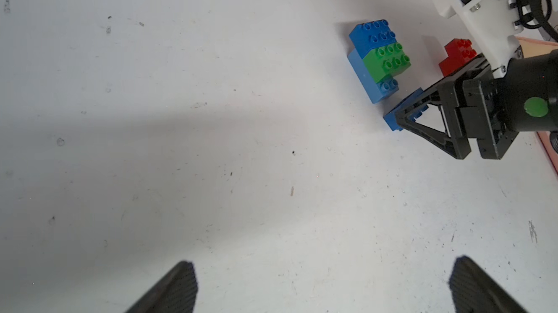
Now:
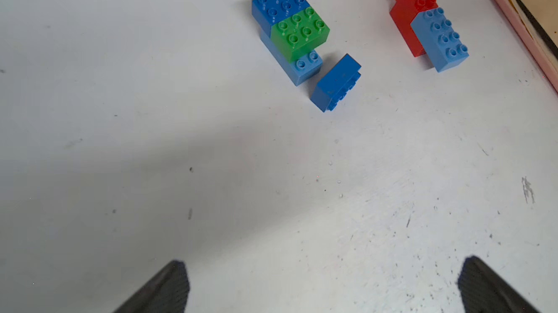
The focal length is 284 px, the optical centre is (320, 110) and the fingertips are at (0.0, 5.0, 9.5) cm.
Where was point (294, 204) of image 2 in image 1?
[371, 202]
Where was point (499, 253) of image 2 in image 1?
[515, 278]
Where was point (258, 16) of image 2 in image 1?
[358, 38]
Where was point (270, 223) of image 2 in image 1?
[353, 214]
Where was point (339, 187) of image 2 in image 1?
[404, 196]
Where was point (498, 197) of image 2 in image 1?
[513, 233]
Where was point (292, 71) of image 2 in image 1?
[374, 91]
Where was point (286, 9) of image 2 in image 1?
[382, 39]
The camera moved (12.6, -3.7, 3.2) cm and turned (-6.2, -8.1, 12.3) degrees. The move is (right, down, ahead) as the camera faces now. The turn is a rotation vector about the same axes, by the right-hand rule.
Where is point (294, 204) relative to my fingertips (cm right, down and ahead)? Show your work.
Same point in image 1: (371, 202)
Lens distortion: small
Without the rotation = (371, 202) rotated by (6.2, 8.1, -12.3) degrees = (427, 155)
Parallax in x = 427 - 294 = 133 px
Pixels from centre = 427 - 320 = 107 px
Depth = (focal length * move right - pixels from centre * move ahead) / parallax = (284 * 12.6 - 107 * 3.2) / 133 = (3578.4 - 342.4) / 133 = 3236 / 133 = 24.3 cm
Right of the camera ≈ -2.3 cm
Down from the camera ≈ 7.6 cm
From the fingertips = (right, down, depth) - fingertips = (-2.3, 7.6, 24.3) - (0.0, 5.0, 9.5) = (-2.3, 2.6, 14.8) cm
Between the fingers? no
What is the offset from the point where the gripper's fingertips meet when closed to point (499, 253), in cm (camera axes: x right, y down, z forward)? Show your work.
Same point in image 1: (515, 278)
Lens distortion: small
Without the rotation = (515, 278) rotated by (6.2, 8.1, -12.3) degrees = (600, 205)
Parallax in x = 600 - 499 = 101 px
Pixels from centre = 600 - 320 = 280 px
Depth = (focal length * move right - pixels from centre * move ahead) / parallax = (284 * 12.6 - 280 * 3.2) / 101 = (3578.4 - 896) / 101 = 2682.4 / 101 = 26.6 cm
Right of the camera ≈ 16.9 cm
Down from the camera ≈ 12.6 cm
From the fingertips = (right, down, depth) - fingertips = (16.9, 12.6, 26.6) - (0.0, 5.0, 9.5) = (16.9, 7.6, 17.1) cm
Between the fingers? no
